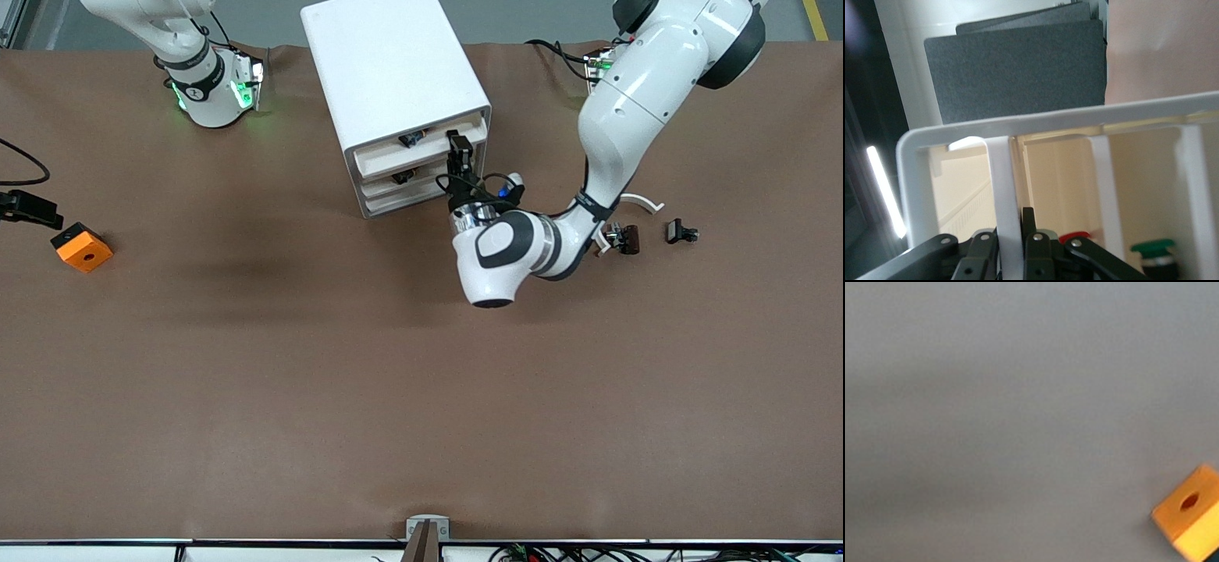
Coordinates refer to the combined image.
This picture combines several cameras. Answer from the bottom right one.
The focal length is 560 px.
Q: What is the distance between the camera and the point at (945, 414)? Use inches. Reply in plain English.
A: Looking through the camera, the point at (945, 414) is about 20.6 inches away.
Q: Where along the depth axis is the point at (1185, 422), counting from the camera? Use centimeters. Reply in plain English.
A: In camera coordinates, the point at (1185, 422) has a depth of 54.0 centimeters.
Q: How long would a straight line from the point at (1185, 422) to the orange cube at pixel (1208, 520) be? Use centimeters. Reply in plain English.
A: Measured in 3D, the distance from the point at (1185, 422) to the orange cube at pixel (1208, 520) is 10.1 centimeters.
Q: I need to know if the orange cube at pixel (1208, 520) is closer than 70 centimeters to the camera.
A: Yes.
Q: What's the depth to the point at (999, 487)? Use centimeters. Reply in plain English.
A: The point at (999, 487) lies at roughly 54.2 centimeters from the camera.
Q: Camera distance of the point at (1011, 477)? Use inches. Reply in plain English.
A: The point at (1011, 477) is at a depth of 21.3 inches.
